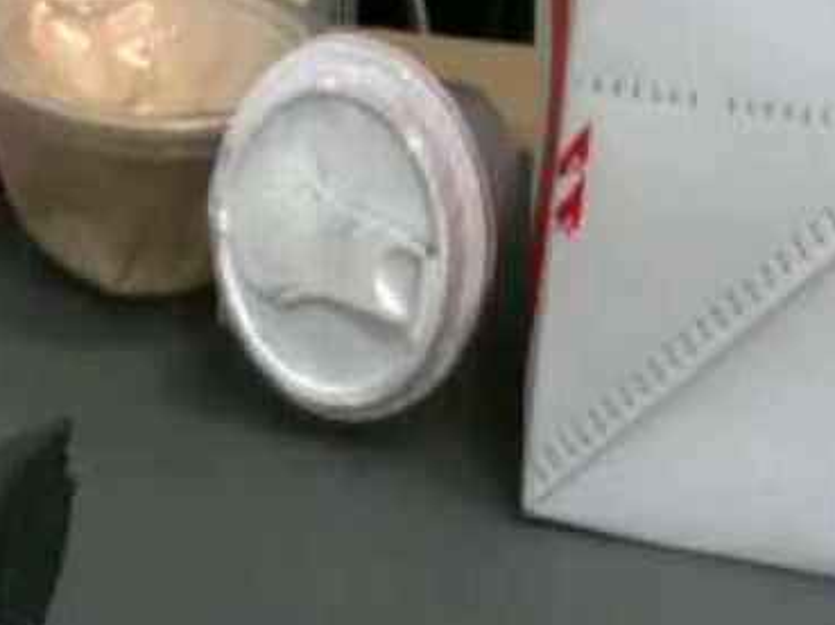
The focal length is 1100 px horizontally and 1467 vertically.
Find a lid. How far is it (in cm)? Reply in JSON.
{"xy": [347, 204], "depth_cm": 32.0}
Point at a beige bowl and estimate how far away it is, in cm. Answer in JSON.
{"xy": [134, 125], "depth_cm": 34.4}
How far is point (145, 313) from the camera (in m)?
0.408
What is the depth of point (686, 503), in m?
0.313
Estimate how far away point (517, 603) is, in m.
0.289
